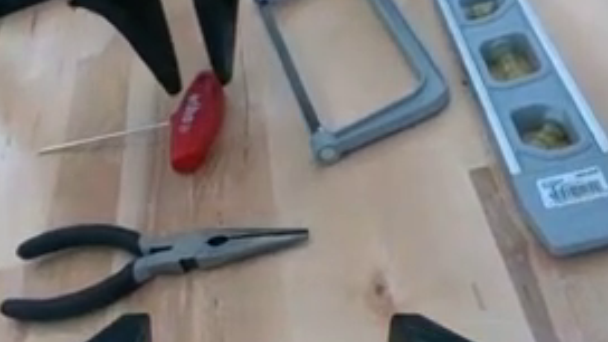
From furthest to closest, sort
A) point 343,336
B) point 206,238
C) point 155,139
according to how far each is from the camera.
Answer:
point 155,139, point 206,238, point 343,336

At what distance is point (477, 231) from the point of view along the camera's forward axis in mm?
317

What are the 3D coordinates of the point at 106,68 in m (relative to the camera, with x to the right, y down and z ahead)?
(-0.140, -0.072, 0.500)

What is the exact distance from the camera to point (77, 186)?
1.358 feet

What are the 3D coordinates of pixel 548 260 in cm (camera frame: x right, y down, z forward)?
(9.5, 3.6, 29.8)

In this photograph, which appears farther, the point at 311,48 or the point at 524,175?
the point at 311,48

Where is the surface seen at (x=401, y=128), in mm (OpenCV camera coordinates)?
(47, -21, 374)

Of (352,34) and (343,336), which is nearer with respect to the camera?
(343,336)

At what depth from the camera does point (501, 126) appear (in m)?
0.336

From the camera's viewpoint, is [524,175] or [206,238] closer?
[524,175]

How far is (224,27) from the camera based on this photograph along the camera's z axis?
398 mm

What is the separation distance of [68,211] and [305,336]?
17.4 cm

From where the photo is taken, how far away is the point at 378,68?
413 millimetres

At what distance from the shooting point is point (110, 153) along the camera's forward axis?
0.428m

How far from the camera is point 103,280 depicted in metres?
0.342

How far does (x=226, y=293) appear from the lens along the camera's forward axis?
1.073ft

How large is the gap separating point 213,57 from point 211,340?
16.7cm

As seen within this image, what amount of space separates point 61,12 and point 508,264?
435mm

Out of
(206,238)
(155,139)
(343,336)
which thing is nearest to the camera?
(343,336)

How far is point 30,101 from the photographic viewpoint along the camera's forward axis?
1.637ft

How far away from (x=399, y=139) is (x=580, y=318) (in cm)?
12.8

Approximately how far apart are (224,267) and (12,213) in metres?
0.156

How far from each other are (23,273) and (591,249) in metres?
0.274
